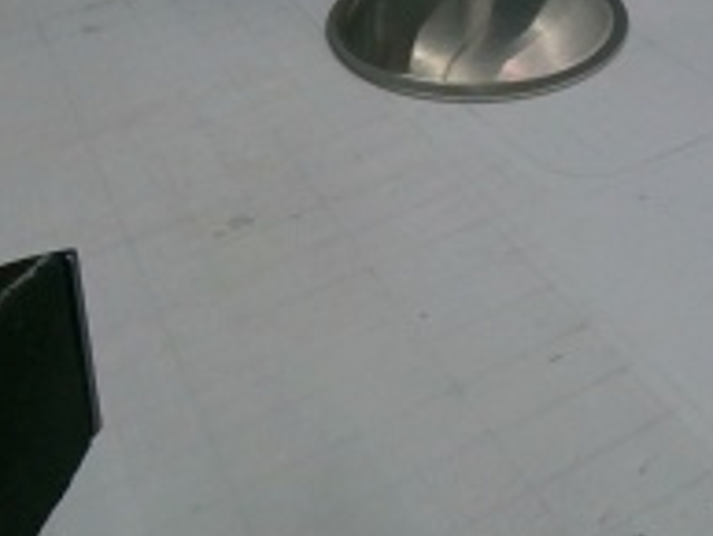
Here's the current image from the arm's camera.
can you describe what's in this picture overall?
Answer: it's a pale, flat surface with faint lines and a few dark specks and scuffs on it. a shiny metal round-rimmed container is partly cut off at the top, and a dark angular piece, probably part of the gripper, pokes in from the left.
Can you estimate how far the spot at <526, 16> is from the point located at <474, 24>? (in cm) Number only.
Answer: 2.6
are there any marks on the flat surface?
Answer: yes, it has faint lines and some small specks.
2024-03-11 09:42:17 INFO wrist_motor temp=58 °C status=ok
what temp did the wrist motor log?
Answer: 58 °c
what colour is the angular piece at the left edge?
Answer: black, or close to it
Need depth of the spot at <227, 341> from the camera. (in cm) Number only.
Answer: 26.1
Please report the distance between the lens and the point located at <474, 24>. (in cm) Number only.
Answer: 37.5
